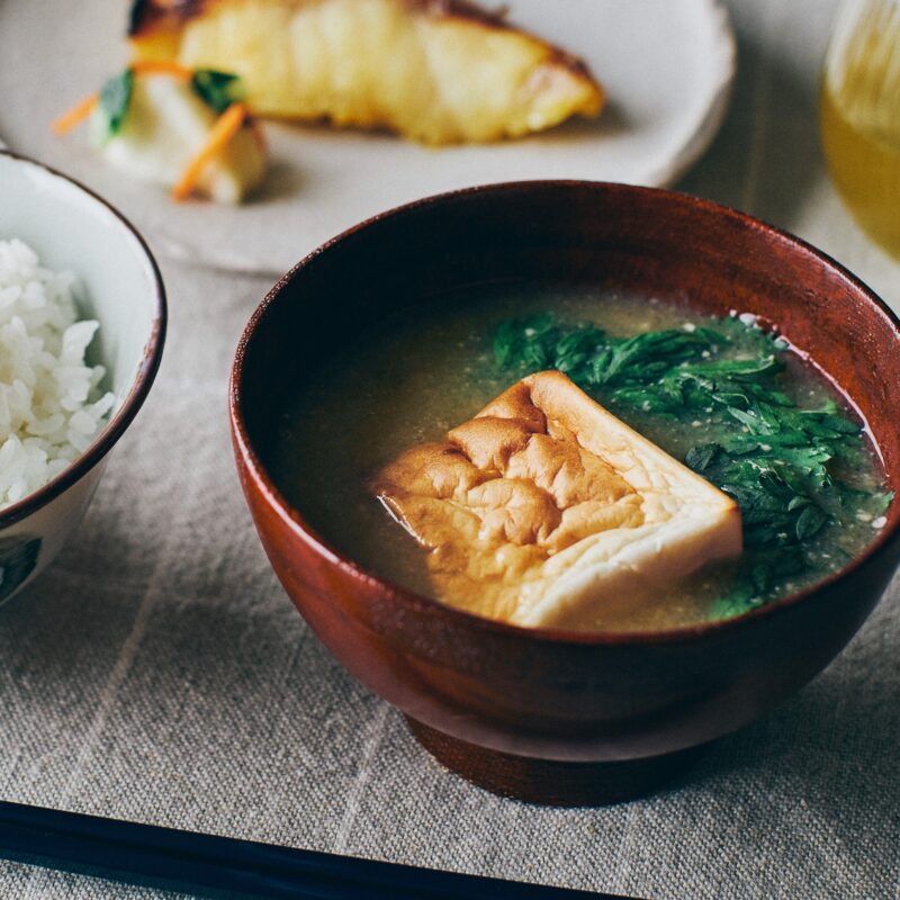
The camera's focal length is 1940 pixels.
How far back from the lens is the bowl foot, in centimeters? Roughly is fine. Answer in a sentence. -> From where the picture was taken, the bowl foot is about 35 centimeters away.
